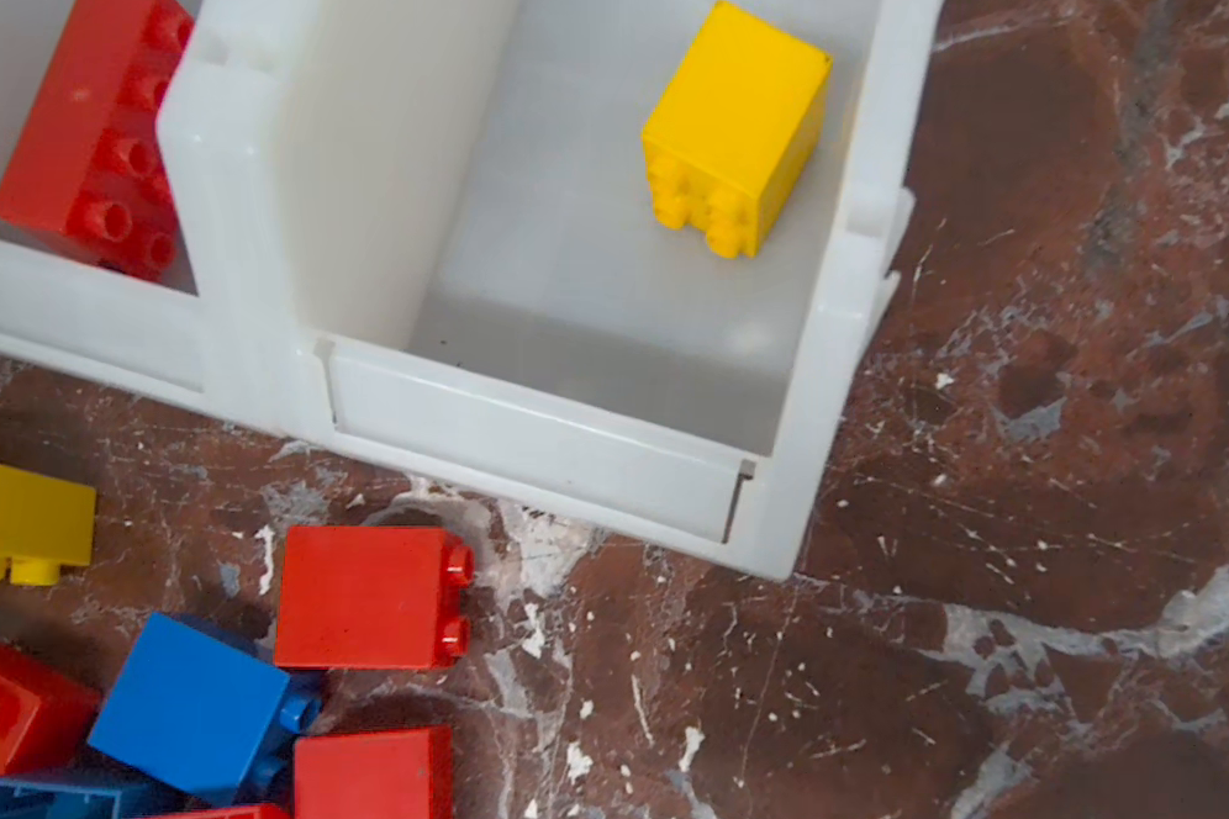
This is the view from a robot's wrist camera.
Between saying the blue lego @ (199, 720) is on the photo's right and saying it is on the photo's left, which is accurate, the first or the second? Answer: The second.
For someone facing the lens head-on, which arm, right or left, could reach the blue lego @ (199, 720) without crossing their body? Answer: Right.
